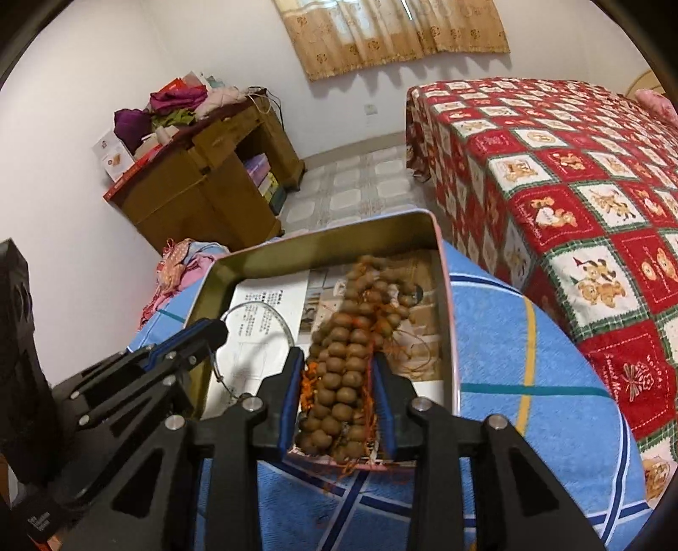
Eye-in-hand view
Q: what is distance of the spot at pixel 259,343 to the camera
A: approximately 8.2 inches
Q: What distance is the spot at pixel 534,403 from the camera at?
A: approximately 3.9 inches
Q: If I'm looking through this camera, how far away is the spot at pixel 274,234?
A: approximately 54.6 inches
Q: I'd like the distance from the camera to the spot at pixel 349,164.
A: approximately 70.9 inches
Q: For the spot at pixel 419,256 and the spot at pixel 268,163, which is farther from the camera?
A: the spot at pixel 268,163
